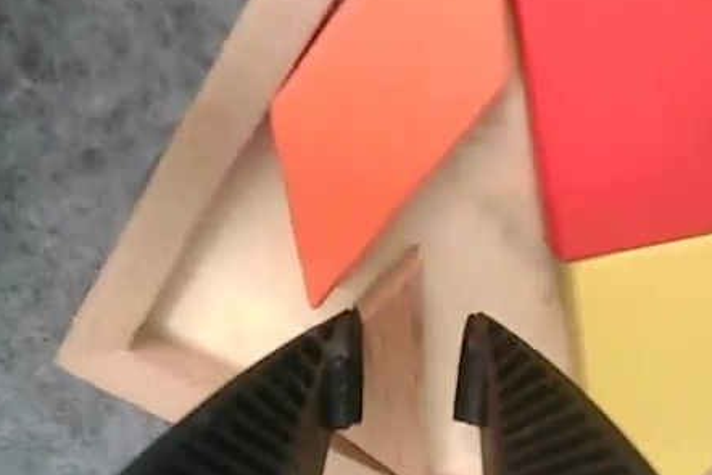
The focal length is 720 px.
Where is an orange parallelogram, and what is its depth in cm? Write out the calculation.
Position in the image: (395, 108)
Edges: (328, 21), (474, 121)
Size in pixels = √((474 - 328)² + (121 - 21)²) = 177 px
True size ≈ 2.6 cm
Depth = focal length · true size / size in pixels = 720 · 2.6 / 177 = 10.6 cm
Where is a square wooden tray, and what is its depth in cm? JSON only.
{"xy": [195, 189], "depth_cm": 11.4}
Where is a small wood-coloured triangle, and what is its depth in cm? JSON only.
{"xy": [392, 390], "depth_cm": 12.7}
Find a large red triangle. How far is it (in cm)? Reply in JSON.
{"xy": [661, 78], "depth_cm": 10.6}
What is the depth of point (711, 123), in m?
0.11
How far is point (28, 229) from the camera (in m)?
0.12
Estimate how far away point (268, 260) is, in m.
0.12
